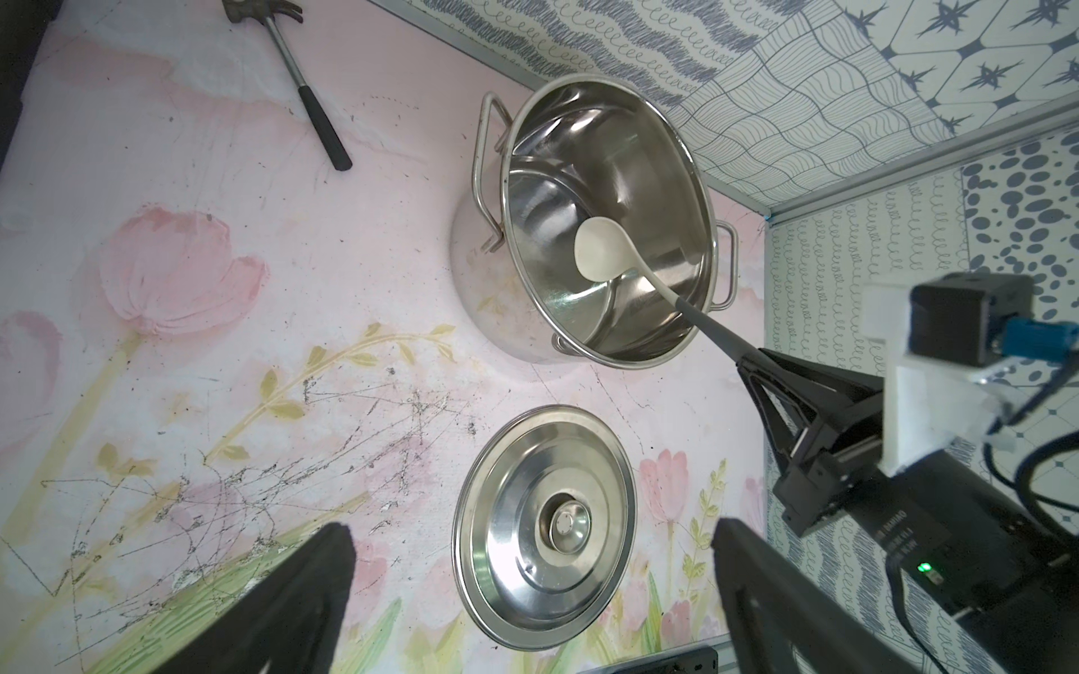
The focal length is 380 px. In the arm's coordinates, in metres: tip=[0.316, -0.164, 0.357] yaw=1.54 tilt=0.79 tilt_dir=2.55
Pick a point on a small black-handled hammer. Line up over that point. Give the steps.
Small black-handled hammer: pixel (309, 105)
Spot straight below the gripper: (375, 435)
Gap right in the image ≈ -0.084 m
Gap up in the image ≈ 0.307 m
Image right, in the arm's axes = (cos(yaw), sin(yaw)) = (cos(1.54), sin(1.54)) = (0.031, 1.000)
Image up, in the arm's axes = (-sin(yaw), cos(yaw)) = (-1.000, 0.031)
Move = gap right × image right + gap up × image up = -0.084 × (0.031, 1.000) + 0.307 × (-1.000, 0.031) = (-0.310, -0.074) m
Goal = tip + move = (0.316, -0.164) + (-0.310, -0.074) = (0.006, -0.238) m
Length of the move = √((-0.310)² + (-0.074)²) = 0.319 m
Lined up before the move (within 0.02 m)? 0.319 ≥ 0.02, so no
